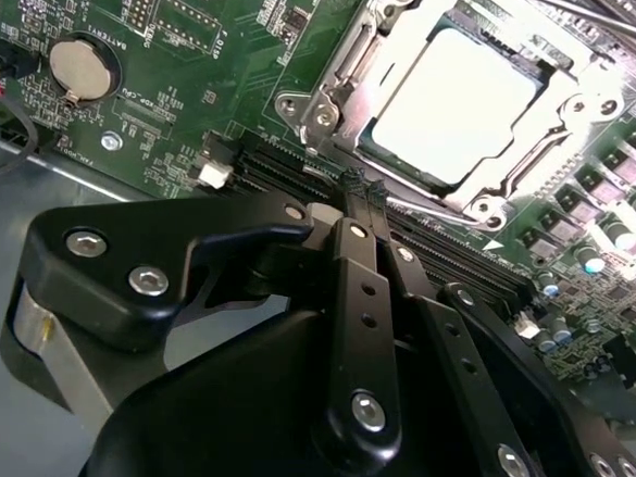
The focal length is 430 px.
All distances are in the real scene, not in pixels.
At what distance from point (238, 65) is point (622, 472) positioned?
14.5 cm

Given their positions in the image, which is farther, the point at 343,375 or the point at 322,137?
the point at 322,137

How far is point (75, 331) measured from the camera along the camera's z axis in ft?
0.230

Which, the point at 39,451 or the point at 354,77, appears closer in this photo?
the point at 354,77

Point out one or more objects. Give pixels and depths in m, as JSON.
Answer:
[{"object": "thin locking lever", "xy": [435, 211], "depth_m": 0.171}, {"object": "cpu cover", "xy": [350, 64], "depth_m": 0.135}]

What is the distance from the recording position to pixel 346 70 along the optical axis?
136mm

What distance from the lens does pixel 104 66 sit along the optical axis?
141 millimetres

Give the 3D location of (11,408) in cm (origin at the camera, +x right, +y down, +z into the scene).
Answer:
(-18.7, 10.4, 26.3)

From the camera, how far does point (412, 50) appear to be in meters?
0.130

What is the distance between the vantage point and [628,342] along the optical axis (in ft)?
0.671

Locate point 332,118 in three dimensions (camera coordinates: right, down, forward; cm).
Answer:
(0.5, -4.1, 14.6)

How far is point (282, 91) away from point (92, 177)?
0.084 metres

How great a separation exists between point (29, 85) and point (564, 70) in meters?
0.181

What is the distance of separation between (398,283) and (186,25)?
0.105m

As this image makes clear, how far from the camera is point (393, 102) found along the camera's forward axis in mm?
140

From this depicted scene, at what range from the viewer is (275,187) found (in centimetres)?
16.5

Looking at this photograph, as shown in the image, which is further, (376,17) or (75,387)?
(376,17)

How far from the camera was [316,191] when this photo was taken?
0.167 meters
